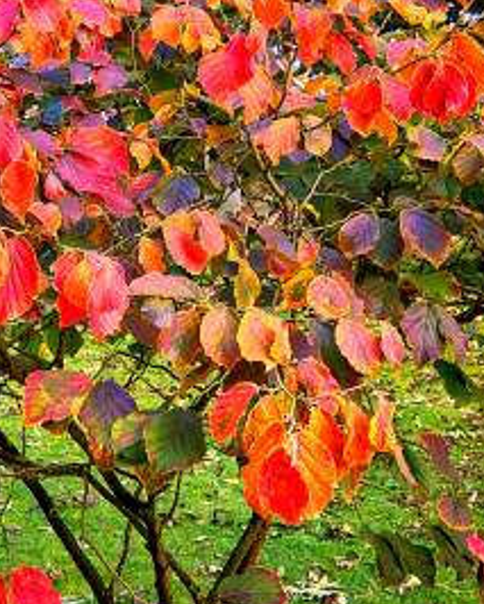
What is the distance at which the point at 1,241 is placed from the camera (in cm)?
127

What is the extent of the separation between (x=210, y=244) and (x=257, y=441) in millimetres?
413

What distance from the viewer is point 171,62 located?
2282 millimetres

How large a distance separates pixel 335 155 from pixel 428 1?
46 cm

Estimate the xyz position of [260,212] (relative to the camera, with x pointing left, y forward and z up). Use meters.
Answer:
(-0.04, 2.02, 0.20)

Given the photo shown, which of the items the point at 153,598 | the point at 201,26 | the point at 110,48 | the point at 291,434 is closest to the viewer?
the point at 291,434

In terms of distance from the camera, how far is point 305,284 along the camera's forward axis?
1612 mm

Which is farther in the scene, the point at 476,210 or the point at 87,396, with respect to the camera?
the point at 476,210

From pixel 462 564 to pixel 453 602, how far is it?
7.92 feet

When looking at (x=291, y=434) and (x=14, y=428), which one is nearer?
(x=291, y=434)

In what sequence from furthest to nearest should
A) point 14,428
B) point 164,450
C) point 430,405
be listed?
point 430,405, point 14,428, point 164,450

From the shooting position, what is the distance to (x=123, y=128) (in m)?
2.22

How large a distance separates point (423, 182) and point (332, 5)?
449 millimetres

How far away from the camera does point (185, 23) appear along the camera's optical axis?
1.87 metres

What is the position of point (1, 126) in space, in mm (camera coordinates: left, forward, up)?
(369, 1369, 268)

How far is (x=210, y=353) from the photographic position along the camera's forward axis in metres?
1.31

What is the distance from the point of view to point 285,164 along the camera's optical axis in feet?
6.99

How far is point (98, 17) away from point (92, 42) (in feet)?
0.78

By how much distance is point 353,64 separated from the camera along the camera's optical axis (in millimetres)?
1967

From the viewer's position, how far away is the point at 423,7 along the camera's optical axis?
2.15 m

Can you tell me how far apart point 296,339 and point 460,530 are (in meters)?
0.56

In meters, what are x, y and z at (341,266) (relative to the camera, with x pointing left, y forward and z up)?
(-0.19, 1.84, 0.07)

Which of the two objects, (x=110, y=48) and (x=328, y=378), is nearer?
(x=328, y=378)
